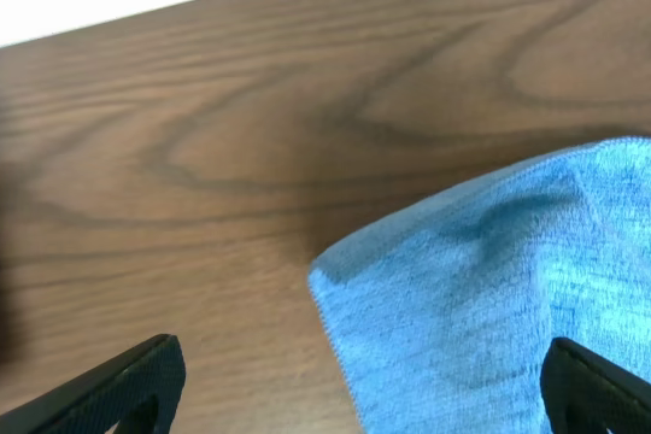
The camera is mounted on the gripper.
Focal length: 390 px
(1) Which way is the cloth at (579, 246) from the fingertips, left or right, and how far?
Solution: Right by 10.9 centimetres
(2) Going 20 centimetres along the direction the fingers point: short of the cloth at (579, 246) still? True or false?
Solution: False
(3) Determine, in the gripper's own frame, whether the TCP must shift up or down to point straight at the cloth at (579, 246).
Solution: Down
